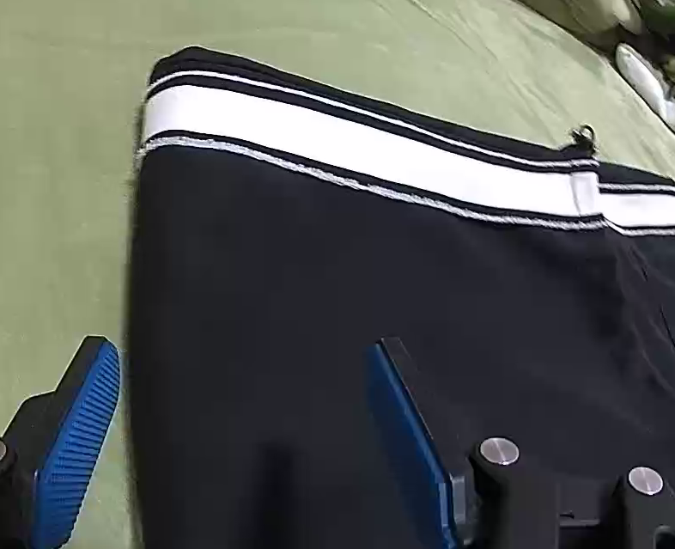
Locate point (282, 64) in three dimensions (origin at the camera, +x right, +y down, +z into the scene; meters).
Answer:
(-0.034, -0.136, 0.324)

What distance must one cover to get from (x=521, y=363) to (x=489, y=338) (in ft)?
0.076

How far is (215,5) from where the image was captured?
333mm

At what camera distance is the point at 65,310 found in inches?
6.99

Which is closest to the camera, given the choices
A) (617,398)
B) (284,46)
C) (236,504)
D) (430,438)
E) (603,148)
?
(430,438)

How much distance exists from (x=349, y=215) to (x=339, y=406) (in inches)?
3.45

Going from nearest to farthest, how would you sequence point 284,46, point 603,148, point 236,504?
1. point 236,504
2. point 284,46
3. point 603,148

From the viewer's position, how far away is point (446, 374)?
0.213 metres

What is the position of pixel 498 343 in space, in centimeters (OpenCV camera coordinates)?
(7.5, 3.3, 23.8)

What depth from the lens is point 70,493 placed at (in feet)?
0.256

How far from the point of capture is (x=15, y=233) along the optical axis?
18.2 centimetres

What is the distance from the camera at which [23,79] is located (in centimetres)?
22.2

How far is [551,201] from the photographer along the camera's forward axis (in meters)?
0.308

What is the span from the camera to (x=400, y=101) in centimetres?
36.3

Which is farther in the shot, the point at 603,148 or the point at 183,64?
the point at 603,148

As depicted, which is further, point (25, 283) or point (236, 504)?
point (25, 283)

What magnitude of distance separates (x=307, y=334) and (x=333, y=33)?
27.7 cm

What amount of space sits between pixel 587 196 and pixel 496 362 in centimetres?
15.6

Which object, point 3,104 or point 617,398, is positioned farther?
point 617,398

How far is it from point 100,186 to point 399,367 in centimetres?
16.5

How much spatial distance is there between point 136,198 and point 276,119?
7.5 centimetres

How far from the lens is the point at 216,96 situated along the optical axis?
0.229 meters

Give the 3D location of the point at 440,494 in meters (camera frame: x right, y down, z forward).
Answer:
(0.017, 0.034, 0.077)
